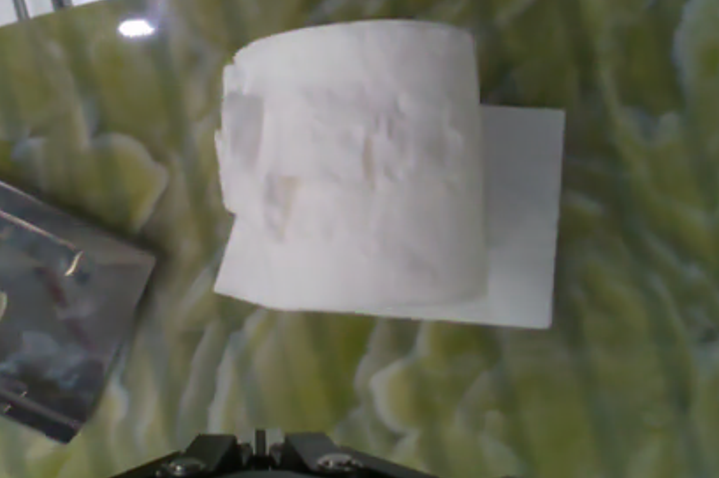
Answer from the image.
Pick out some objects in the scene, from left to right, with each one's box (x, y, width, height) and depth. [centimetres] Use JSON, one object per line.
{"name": "white paper sheet", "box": [214, 107, 350, 222], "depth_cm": 39.8}
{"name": "white toilet paper roll", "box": [216, 21, 271, 288], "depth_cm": 29.9}

